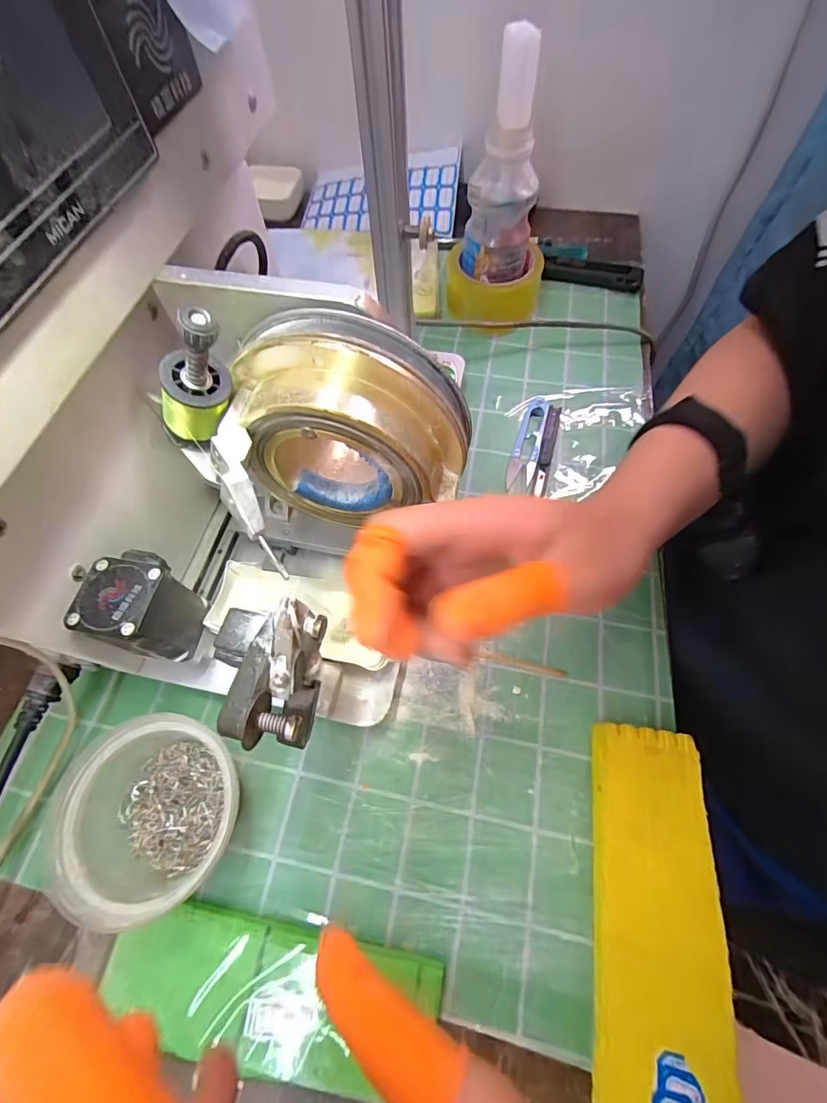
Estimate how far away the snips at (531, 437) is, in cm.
39.6
